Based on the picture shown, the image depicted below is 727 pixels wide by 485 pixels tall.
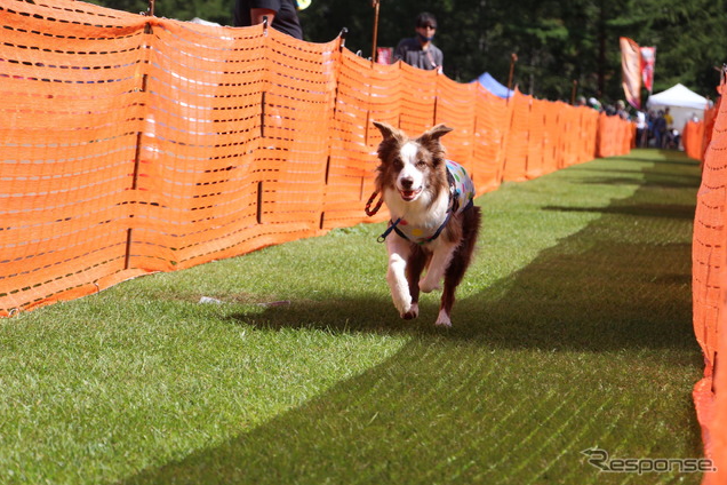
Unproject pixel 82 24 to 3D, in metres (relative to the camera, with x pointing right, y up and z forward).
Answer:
(-1.68, 1.30, 6.48)

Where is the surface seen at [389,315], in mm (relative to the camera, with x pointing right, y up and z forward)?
(151, -426, 6348)

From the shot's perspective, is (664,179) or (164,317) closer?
(164,317)

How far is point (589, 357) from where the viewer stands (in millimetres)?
5270

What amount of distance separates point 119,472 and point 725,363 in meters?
1.84

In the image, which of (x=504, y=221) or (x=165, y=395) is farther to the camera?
(x=504, y=221)

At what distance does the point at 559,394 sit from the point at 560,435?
2.03 ft

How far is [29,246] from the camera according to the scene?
623cm

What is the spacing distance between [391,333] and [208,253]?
2900 millimetres

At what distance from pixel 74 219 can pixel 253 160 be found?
8.97ft

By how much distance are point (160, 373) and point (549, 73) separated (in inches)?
2566

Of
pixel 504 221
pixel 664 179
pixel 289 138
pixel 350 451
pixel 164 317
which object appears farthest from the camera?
pixel 664 179

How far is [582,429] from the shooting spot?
398cm

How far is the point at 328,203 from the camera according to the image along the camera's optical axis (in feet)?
36.1

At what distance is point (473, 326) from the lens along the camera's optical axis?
606 cm

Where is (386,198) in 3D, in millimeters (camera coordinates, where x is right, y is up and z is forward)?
(134, 252, 6188)

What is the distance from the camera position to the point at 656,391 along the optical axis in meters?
4.57

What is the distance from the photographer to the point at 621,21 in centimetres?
6481

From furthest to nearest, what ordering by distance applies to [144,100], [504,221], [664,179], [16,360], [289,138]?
[664,179] > [504,221] > [289,138] > [144,100] > [16,360]

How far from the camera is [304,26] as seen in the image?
65.6 meters

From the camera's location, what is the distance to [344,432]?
384 cm

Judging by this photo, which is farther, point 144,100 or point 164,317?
point 144,100

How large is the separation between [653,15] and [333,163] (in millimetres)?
59440
